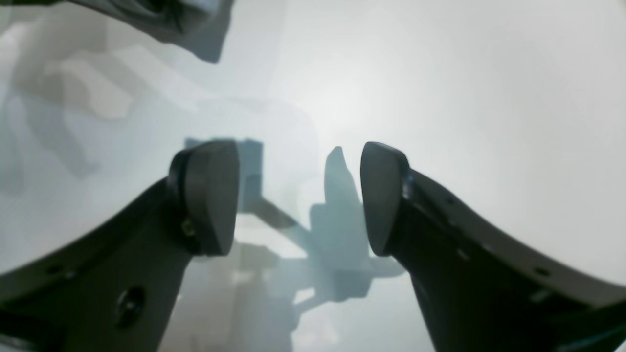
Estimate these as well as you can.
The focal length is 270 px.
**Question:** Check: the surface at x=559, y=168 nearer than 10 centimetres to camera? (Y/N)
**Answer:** N

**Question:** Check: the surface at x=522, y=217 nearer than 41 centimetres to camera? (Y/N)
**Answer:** Y

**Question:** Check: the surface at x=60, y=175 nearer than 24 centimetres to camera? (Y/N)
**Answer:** Y

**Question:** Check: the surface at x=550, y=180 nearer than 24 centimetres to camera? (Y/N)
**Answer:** Y

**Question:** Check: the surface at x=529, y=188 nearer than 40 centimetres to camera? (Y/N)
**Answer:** Y

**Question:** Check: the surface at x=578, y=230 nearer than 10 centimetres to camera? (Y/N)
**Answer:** N

